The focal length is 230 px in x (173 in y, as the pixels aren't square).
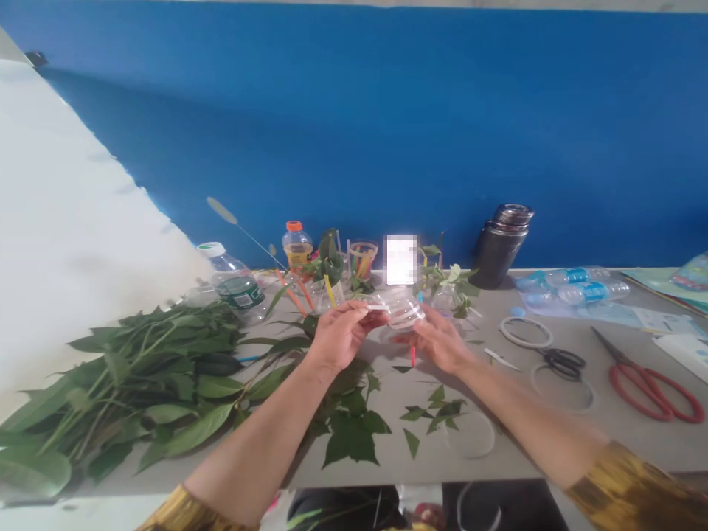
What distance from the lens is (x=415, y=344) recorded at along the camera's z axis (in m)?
0.387

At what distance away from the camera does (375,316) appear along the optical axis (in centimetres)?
35.1

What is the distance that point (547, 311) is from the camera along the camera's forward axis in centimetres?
45.4

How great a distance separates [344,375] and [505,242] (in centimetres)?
45.0

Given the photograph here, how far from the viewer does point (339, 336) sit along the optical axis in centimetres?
30.8

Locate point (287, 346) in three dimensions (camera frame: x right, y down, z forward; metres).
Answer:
(-0.116, 0.194, 0.444)

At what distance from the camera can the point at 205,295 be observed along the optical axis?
537 millimetres

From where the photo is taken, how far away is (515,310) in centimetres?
45.9

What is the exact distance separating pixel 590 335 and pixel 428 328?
37.5 centimetres

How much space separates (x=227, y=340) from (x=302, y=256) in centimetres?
25.6

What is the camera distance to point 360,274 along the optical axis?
585 millimetres

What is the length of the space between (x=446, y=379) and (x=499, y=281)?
1.107ft

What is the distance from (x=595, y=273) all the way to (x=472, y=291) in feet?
1.028

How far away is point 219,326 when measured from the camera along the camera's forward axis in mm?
486

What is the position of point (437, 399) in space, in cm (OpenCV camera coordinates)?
(12.5, 26.7, 33.5)

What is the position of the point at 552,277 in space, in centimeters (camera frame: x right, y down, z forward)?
(50.6, 4.1, 52.1)

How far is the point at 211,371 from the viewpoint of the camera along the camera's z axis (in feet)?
1.346

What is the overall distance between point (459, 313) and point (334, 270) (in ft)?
0.818
